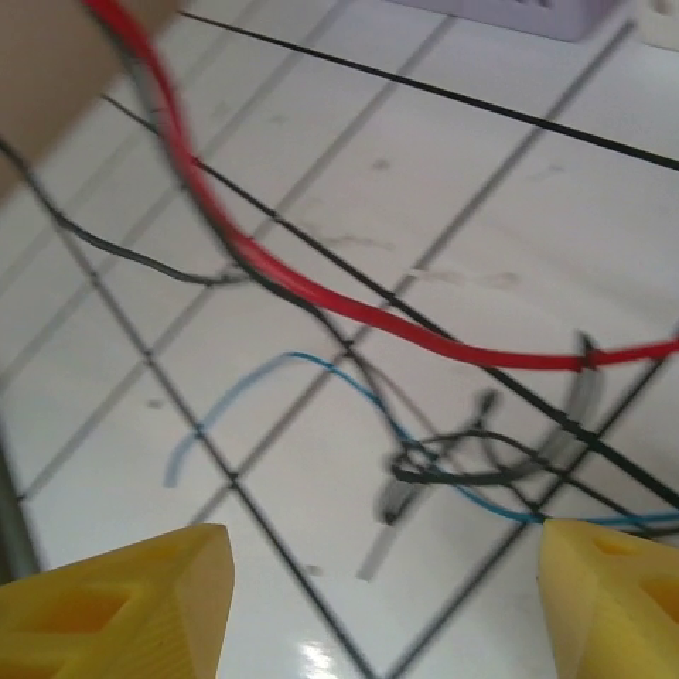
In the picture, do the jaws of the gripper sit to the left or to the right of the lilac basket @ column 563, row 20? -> left
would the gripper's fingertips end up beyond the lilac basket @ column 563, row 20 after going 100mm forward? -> no
